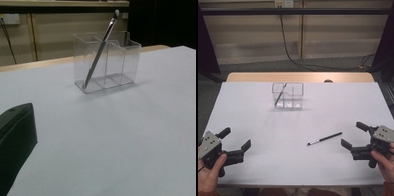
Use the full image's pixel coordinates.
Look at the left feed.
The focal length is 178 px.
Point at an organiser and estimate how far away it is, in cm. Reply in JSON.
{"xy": [107, 60], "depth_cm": 33.0}
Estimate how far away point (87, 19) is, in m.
1.600
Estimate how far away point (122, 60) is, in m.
0.348
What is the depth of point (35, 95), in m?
0.330
